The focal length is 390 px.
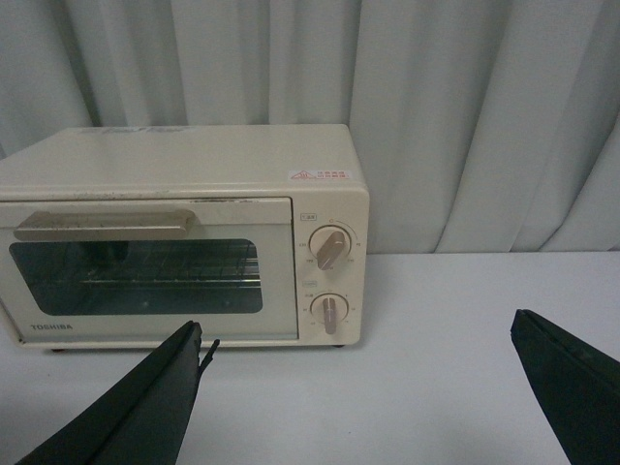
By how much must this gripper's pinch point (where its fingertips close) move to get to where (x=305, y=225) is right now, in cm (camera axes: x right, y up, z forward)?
(-1.2, 3.2, 22.4)

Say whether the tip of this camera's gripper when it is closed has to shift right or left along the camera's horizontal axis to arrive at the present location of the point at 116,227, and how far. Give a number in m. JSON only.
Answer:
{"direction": "left", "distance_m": 0.155}

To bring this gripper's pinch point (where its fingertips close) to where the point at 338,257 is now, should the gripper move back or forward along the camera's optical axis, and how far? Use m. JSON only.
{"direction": "forward", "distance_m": 0.231}

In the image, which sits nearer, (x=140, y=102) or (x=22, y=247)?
(x=22, y=247)

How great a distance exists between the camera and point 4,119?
46.3 centimetres

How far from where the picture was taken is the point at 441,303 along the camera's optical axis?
50.6 centimetres

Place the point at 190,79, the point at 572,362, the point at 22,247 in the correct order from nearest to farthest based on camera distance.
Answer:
the point at 572,362
the point at 22,247
the point at 190,79

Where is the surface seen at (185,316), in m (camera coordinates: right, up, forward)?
(-0.124, -0.079, 0.382)

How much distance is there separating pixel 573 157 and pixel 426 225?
0.207m

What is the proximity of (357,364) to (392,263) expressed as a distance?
0.201 metres

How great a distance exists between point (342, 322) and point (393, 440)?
0.115 metres

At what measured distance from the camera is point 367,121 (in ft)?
1.548

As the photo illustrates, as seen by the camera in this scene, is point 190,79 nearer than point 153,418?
No

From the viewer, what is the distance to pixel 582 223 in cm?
56.4

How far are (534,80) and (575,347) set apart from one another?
1.456 ft

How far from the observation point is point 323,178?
328 millimetres

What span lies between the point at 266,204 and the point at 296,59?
211 mm

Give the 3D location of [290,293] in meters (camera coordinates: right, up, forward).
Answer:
(-0.019, -0.053, 0.366)

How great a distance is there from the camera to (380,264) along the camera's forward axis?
1.897ft

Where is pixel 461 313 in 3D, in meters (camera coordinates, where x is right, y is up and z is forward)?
(0.193, -0.097, 0.491)

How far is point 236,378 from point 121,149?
265 mm

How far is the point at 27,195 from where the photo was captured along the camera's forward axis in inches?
11.94

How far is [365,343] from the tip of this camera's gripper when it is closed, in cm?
36.3

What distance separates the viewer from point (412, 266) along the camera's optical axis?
0.574m

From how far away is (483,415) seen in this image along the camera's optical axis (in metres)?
0.368

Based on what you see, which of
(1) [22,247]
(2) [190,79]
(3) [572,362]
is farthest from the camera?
(2) [190,79]

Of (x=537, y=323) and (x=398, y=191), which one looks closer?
(x=537, y=323)
